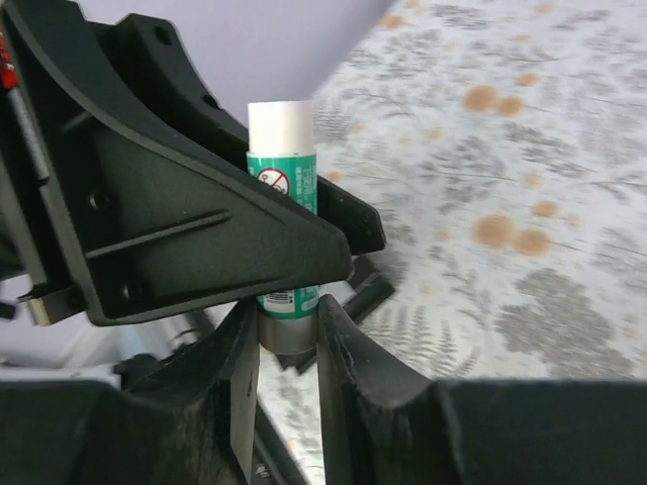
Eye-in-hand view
For the surface at [606, 269] versus the surface at [92, 363], closer to the camera is the surface at [606, 269].
For the surface at [32, 76] versus the surface at [471, 338], closer to the camera is the surface at [32, 76].
For the surface at [286, 271] versus the surface at [503, 94], closer to the camera is the surface at [286, 271].
The camera is separated from the surface at [517, 231] by 473mm.
From the surface at [32, 76] to the surface at [92, 363] it is 747mm.
The distance from the surface at [503, 94] to the surface at [517, 231] is 182mm.
